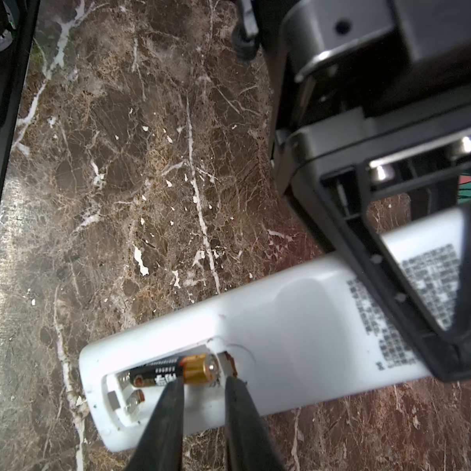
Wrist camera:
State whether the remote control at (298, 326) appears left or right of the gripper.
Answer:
Right.
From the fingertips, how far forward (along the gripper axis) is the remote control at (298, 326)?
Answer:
2.1 centimetres.
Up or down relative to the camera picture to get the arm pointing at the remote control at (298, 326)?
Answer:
Up.
